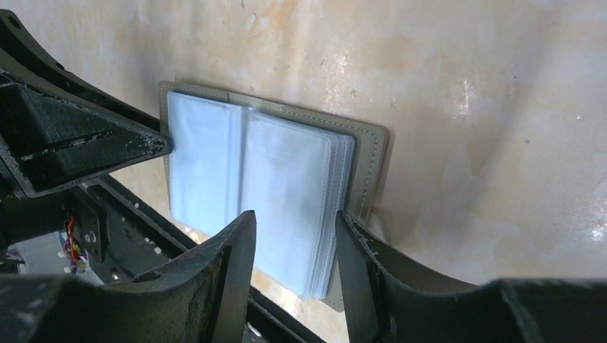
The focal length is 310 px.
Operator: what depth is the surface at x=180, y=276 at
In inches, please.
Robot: 2.8
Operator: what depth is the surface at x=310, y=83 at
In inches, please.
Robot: 6.2
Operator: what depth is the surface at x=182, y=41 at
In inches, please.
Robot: 8.2
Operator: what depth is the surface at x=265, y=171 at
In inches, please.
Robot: 6.8
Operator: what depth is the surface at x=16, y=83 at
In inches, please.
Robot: 6.3
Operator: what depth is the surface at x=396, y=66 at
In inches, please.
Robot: 5.2
